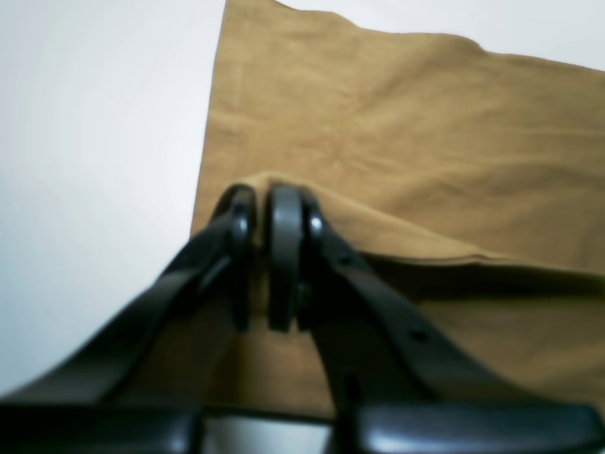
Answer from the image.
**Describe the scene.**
A piece of tan fabric lies on a white surface, with part of it folded or lifted up. Dark, blurry gripper fingers reach in from the bottom and appear to be pinching the raised edge of the fabric.

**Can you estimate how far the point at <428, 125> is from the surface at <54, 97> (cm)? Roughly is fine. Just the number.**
24

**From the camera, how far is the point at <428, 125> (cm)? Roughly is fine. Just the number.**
24

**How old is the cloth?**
Can't tell from the photo.

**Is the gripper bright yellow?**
No, it's dark, mostly black.

